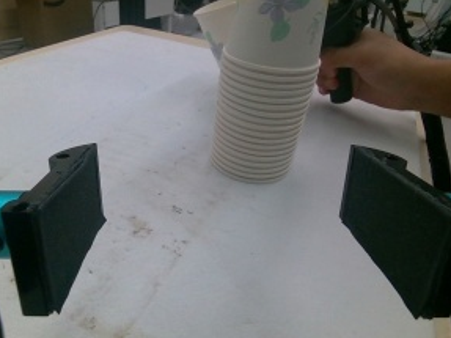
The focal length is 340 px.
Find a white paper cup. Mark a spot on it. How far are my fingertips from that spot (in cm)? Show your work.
Where the fingertips would meet: at (220, 184), depth ≈ 11.4 cm
White paper cup: at (275, 33), depth ≈ 21.6 cm
Ahead = object depth − fingertip depth = 21.6 − 11.4 = 10.2 cm
Right of the fingertips ≈ 4.4 cm
Down from the fingertips ≈ -8.9 cm
Straight-line distance = √(ahead² + right² + down²) = √(10.2² + 4.4² + (-8.9)²) = 14.2 cm
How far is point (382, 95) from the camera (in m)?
0.354
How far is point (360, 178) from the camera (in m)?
0.098
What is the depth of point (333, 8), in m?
0.323
